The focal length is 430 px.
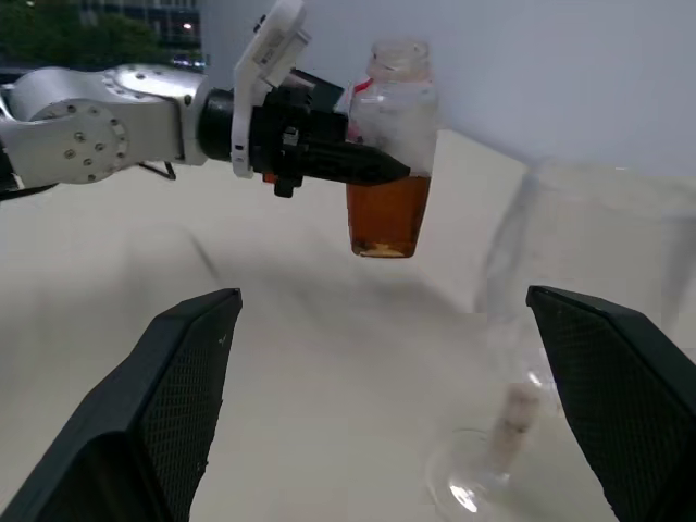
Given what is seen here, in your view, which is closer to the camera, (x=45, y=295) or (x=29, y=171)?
(x=29, y=171)

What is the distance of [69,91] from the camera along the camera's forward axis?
0.27m

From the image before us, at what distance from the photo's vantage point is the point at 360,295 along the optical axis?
0.38 m

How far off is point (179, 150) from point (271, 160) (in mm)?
73

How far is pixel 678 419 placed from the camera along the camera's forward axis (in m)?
0.06

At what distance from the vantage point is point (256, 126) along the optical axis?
0.966 ft

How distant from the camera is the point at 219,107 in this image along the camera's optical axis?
0.30m

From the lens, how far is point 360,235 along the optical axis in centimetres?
35.1

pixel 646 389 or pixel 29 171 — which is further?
pixel 29 171

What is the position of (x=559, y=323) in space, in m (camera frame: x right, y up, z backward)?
(0.046, -0.013, -0.091)

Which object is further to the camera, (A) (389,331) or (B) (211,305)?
(A) (389,331)

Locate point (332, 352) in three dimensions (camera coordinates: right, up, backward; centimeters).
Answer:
(-0.8, -6.8, -31.5)

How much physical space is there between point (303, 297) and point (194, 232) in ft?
0.54

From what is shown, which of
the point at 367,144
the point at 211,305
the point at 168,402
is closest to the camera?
the point at 168,402

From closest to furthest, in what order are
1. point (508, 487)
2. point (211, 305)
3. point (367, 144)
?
point (211, 305) → point (508, 487) → point (367, 144)

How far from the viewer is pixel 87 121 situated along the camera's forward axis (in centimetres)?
27.3

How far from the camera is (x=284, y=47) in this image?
26.8cm

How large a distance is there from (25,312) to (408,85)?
0.33 m

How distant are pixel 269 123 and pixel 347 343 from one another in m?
0.17

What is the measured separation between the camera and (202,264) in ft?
1.32

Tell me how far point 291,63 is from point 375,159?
83 mm

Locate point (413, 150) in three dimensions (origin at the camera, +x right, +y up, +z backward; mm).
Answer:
(50, 79, -307)

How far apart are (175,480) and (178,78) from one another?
11.88 inches
